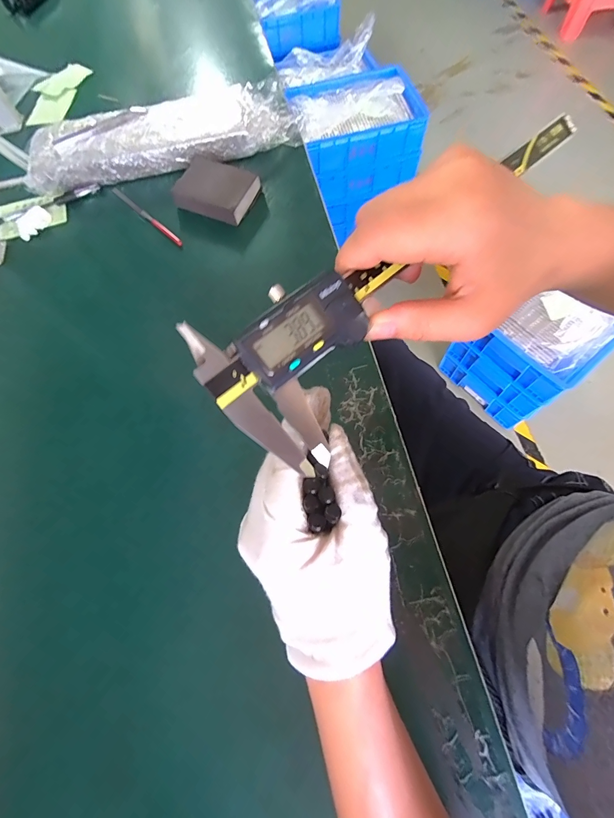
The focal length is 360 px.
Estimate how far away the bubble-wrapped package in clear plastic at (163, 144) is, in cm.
50.3
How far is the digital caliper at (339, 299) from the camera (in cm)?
18.8
